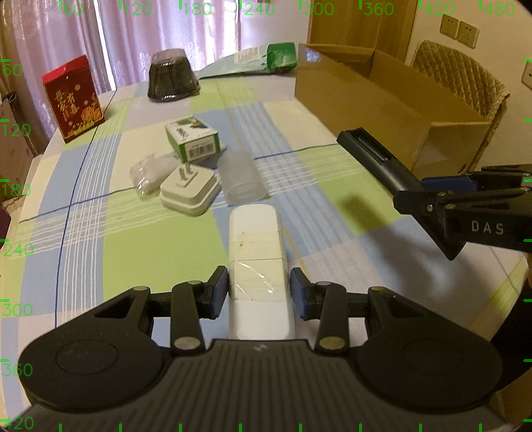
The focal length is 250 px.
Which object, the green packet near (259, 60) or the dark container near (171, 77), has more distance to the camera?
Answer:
green packet
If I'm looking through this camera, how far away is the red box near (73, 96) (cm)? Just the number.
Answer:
35
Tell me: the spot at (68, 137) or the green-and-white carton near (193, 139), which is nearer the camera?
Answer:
green-and-white carton near (193, 139)
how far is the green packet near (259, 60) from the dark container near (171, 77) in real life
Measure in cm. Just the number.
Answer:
24
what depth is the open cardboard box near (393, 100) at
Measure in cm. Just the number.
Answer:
25
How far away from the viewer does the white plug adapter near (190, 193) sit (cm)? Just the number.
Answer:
28
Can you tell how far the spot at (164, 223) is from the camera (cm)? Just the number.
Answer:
28
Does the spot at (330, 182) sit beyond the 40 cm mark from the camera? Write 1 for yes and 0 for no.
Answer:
0
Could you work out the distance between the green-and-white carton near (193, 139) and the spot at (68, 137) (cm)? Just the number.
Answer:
34
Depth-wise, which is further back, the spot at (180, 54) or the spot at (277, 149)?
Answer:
spot at (180, 54)
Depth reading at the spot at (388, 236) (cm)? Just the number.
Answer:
27
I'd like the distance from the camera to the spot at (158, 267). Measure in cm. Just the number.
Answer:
24
